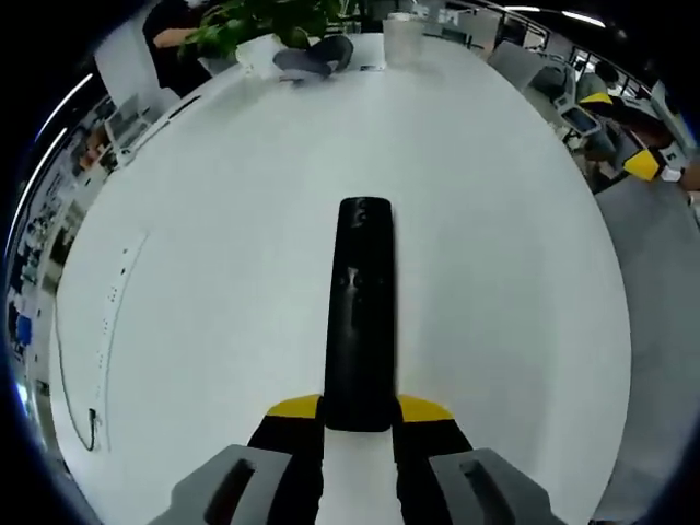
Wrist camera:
Depth reading at point 555,217, in inches? Number only. -> 6.9
Report the depth value at point 452,461. [inches] Number only. -> 2.0
Estimate the camera's range to point 497,350. [inches] Number only. -> 5.3
